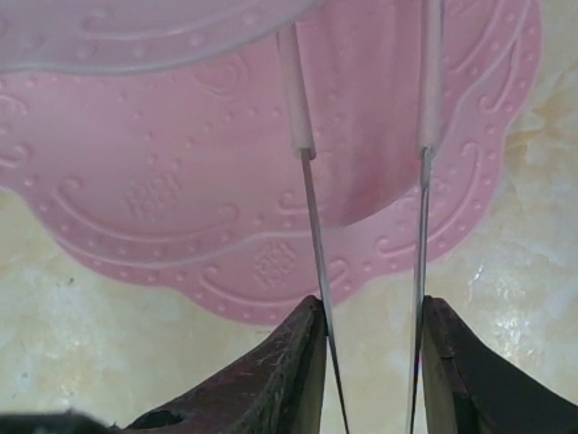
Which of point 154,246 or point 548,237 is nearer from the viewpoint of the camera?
point 154,246

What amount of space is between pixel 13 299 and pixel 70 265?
1.37 inches

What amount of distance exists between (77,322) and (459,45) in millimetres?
239

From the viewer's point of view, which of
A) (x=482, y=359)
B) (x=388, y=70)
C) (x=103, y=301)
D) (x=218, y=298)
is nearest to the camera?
(x=482, y=359)

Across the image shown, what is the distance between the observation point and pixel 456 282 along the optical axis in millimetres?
280

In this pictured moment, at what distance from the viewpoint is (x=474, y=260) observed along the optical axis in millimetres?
279

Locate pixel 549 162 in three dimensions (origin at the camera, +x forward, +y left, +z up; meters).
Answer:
(0.272, -0.131, 0.028)

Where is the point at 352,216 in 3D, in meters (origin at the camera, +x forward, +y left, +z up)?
(0.173, -0.020, 0.000)

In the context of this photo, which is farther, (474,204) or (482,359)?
(474,204)

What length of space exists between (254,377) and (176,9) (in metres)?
0.055

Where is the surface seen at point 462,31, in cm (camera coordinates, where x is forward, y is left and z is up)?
(17.3, -5.4, 5.8)

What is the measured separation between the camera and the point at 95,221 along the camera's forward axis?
0.181 metres

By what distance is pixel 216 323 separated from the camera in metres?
0.302

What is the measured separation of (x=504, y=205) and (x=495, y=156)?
1.08 inches

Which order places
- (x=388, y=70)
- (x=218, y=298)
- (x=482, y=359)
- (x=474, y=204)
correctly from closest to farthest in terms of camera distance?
(x=482, y=359) → (x=388, y=70) → (x=474, y=204) → (x=218, y=298)

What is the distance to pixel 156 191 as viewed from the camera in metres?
0.183

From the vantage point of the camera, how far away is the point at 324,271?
27.5cm

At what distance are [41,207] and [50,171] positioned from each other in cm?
1.1

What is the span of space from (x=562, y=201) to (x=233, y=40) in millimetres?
240

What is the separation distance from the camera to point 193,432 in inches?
2.70

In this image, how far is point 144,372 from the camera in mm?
308

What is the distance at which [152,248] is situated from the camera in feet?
0.581
